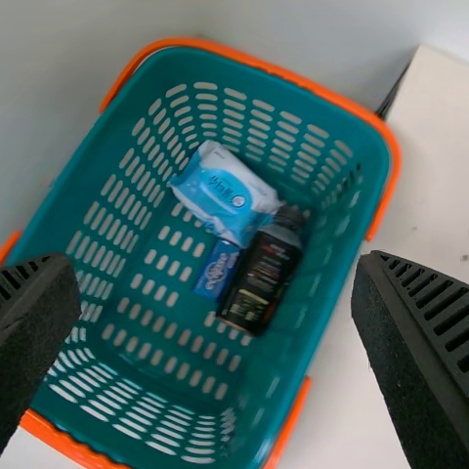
> How is the dark bottle positioned relative to the camera? Give its x, y, z in cm, where the axes are x right, y down, z forward.
(2.7, 4.8, 44.8)
